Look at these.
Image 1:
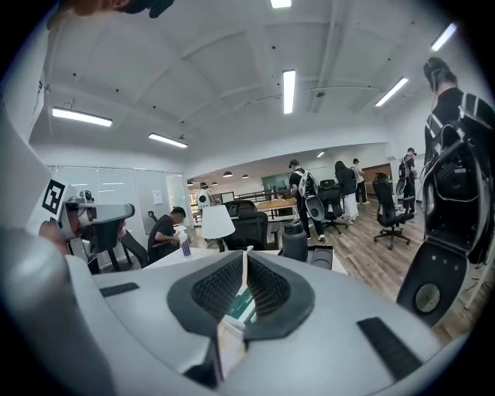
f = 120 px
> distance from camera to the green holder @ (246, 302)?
29 centimeters
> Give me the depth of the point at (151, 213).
272 centimeters
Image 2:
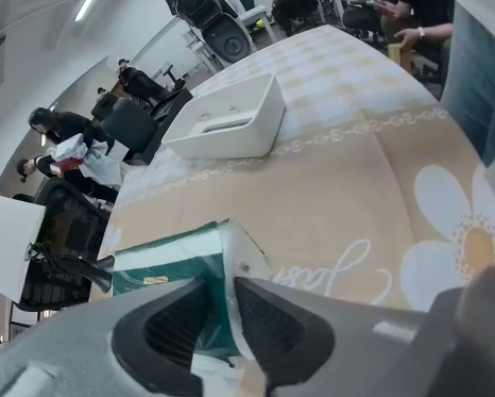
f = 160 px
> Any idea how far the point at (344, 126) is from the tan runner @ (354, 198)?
10 centimeters
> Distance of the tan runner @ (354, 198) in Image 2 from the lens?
15 centimeters
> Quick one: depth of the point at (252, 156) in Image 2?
23 centimeters
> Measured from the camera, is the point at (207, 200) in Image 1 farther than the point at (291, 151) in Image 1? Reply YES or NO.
NO
